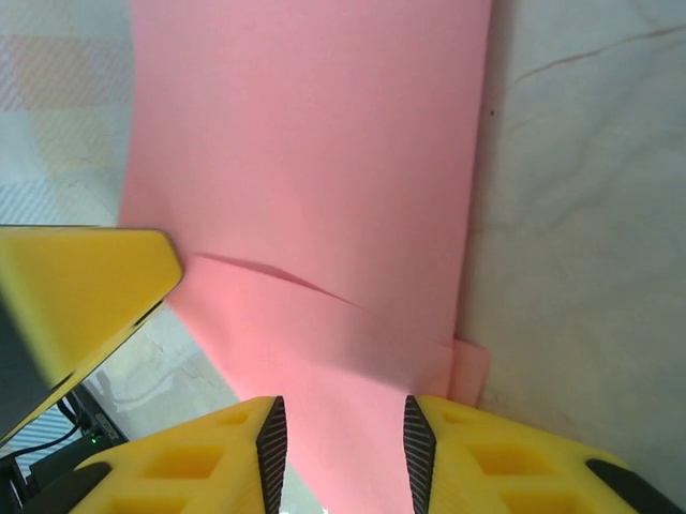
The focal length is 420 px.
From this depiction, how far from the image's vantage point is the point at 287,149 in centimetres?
10.2

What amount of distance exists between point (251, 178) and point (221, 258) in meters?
0.03

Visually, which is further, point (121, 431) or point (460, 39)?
point (121, 431)

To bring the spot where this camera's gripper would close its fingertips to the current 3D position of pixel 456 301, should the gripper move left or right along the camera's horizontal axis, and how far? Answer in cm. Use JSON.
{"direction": "right", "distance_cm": 2.2}

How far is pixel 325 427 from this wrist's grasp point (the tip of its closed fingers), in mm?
40

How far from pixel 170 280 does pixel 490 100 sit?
102 mm

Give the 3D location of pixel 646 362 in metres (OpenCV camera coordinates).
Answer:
(0.046, 0.016, 0.062)

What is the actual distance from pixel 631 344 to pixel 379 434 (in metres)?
0.07

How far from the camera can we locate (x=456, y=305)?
0.271 feet

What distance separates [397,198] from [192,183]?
0.08m

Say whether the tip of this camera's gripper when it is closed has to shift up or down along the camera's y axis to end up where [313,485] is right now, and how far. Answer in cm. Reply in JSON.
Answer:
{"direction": "down", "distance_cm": 4.4}

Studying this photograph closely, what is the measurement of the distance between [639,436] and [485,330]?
28 mm

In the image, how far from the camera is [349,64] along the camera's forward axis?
0.269 feet

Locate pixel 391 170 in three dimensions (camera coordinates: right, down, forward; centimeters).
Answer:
(1.1, -1.7, 8.3)

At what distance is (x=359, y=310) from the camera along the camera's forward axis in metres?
0.10

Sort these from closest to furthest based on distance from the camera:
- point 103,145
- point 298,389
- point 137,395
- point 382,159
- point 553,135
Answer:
point 553,135, point 382,159, point 298,389, point 103,145, point 137,395

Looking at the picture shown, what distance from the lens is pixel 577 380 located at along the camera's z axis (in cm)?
7.0

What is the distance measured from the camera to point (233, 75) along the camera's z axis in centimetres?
10.8

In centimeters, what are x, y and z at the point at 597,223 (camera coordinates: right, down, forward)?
(3.8, -0.5, 6.1)

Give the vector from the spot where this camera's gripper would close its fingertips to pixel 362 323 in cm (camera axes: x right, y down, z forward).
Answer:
(0.5, -1.9, 1.0)

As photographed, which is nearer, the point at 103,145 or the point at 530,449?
the point at 530,449

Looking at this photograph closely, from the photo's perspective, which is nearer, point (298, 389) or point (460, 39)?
point (460, 39)

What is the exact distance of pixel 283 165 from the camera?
0.10 metres

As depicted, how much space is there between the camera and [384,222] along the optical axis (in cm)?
8.9

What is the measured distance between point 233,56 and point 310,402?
10.0 centimetres

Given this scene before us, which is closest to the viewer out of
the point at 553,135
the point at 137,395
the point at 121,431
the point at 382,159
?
the point at 553,135

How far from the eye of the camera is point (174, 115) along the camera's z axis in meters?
0.13
